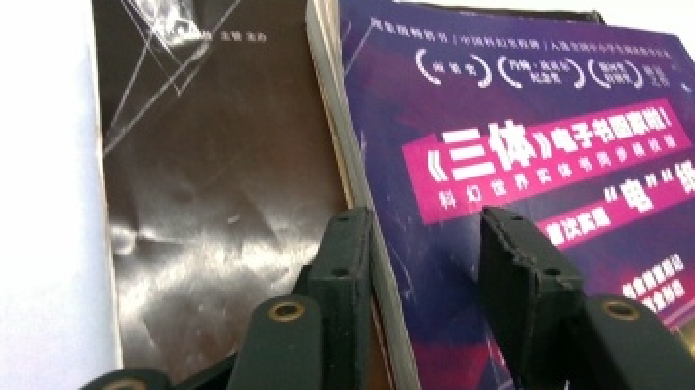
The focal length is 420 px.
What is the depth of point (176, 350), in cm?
9.3
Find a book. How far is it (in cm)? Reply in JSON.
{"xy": [223, 188], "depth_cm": 11.1}
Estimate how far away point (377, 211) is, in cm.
10.0
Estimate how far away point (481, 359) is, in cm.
9.4
